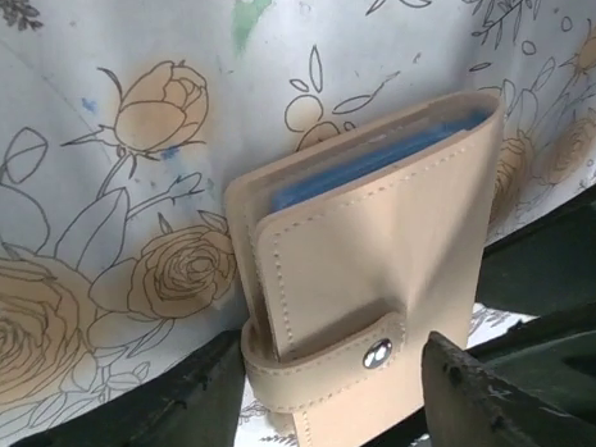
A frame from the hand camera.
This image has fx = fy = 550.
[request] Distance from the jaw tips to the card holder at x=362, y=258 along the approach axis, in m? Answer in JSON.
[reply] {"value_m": 0.006}
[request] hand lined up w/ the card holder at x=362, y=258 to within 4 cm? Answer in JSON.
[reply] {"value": true}
